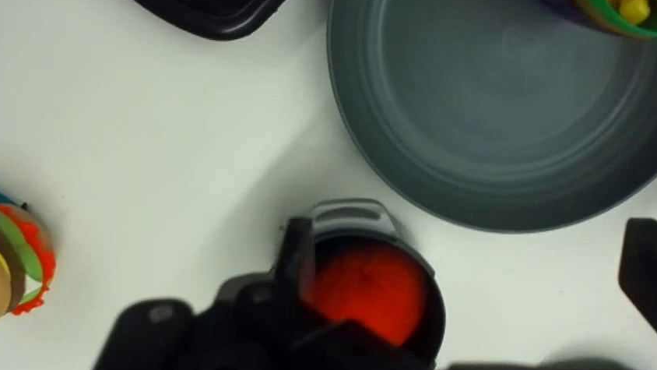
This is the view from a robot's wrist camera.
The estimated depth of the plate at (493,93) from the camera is 15 inches.
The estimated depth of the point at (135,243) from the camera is 17 inches.
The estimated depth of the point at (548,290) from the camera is 17 inches.
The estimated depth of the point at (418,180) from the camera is 15 inches.
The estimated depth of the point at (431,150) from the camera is 16 inches.
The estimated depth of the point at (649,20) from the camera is 12 inches.
